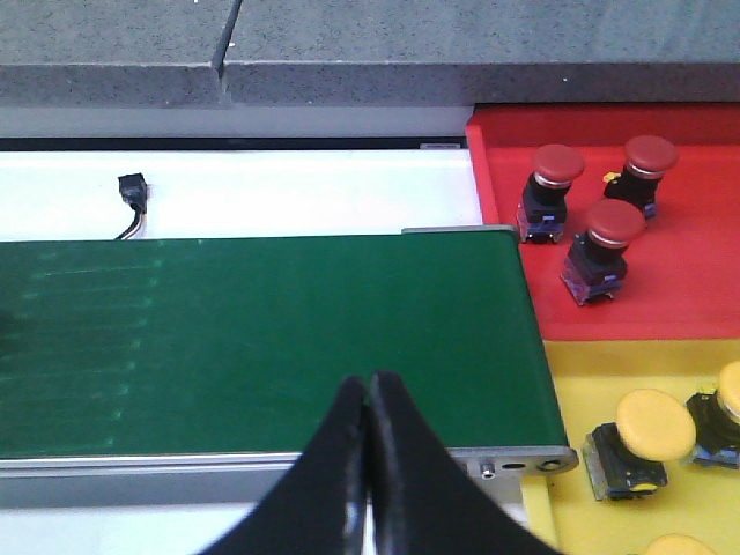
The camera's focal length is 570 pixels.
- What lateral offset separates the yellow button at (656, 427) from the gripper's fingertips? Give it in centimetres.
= 14.0 right
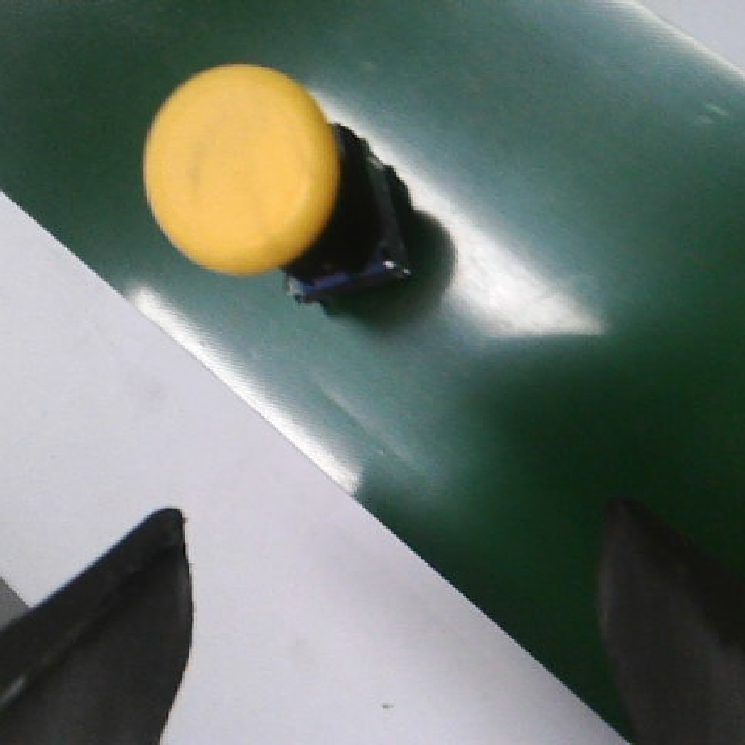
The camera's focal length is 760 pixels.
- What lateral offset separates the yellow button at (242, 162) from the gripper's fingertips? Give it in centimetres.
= 2.9 left
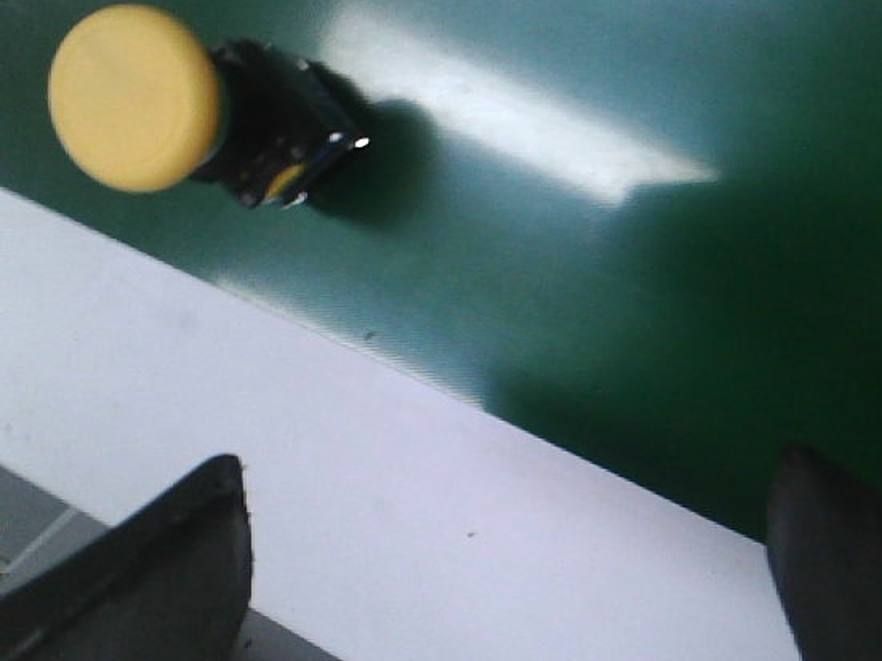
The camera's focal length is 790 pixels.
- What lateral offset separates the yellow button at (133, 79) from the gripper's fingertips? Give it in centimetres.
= 7.3 left
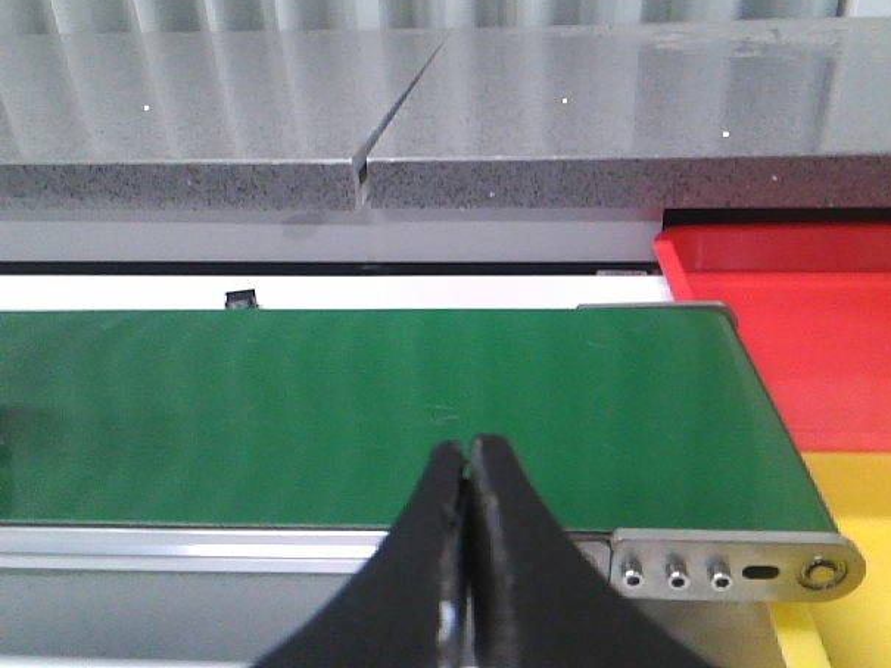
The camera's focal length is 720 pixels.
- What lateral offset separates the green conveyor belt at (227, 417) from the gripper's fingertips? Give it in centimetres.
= 10.4 left
